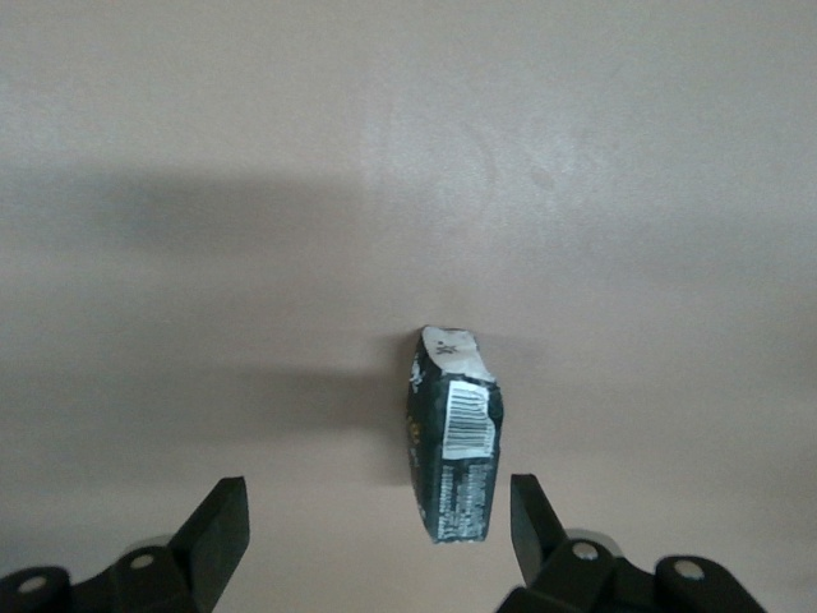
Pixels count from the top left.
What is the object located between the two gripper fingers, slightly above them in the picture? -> It is a small, worn packet or box with a barcode printed on it.
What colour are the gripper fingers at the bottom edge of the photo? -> Black
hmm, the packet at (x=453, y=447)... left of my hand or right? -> Right.
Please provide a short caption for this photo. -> Small barcoded package before a robotic gripper
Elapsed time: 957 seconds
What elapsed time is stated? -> 957 seconds
